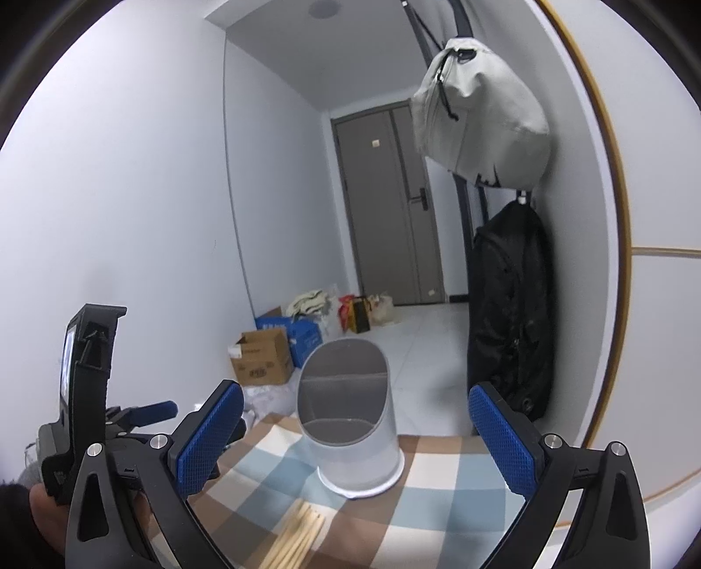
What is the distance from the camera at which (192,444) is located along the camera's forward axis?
62 mm

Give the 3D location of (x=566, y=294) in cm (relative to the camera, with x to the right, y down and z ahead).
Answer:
(31.3, -1.5, 31.8)

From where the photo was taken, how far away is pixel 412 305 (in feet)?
8.25

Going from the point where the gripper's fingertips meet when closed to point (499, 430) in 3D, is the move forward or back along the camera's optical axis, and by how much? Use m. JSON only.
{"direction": "back", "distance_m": 0.054}

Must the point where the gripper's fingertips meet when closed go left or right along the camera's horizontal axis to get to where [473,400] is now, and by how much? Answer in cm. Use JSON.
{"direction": "right", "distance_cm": 4.6}

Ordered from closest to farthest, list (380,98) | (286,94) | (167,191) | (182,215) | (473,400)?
(473,400) → (167,191) → (182,215) → (286,94) → (380,98)

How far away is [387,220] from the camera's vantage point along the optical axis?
2.39m

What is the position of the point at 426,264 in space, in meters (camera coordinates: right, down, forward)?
(0.611, -0.363, 2.384)

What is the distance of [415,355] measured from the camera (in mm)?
1510

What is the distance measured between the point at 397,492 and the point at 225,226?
1356 millimetres

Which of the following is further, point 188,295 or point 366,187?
point 366,187

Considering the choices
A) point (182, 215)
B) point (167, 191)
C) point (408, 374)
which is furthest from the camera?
point (408, 374)

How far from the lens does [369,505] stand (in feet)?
0.82

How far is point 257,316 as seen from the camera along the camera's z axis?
1.44 m

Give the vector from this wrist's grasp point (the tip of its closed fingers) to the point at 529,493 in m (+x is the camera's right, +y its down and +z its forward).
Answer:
(0.048, 0.018, -0.078)

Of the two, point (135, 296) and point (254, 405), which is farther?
point (254, 405)

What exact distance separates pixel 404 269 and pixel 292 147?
4.803ft

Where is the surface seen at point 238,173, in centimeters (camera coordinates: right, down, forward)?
(-67.8, -73.9, 129.0)

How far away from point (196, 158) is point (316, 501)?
55.72 inches

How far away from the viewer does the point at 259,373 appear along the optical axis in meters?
1.14

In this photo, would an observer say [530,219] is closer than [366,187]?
Yes

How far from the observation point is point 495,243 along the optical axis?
1.276 feet

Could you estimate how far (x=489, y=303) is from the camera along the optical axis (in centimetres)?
39.4

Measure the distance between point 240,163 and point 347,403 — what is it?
151.9cm

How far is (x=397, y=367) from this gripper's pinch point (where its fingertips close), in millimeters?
1327

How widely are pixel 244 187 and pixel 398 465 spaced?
5.058 ft

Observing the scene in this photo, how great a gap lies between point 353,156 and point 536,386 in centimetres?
250.4
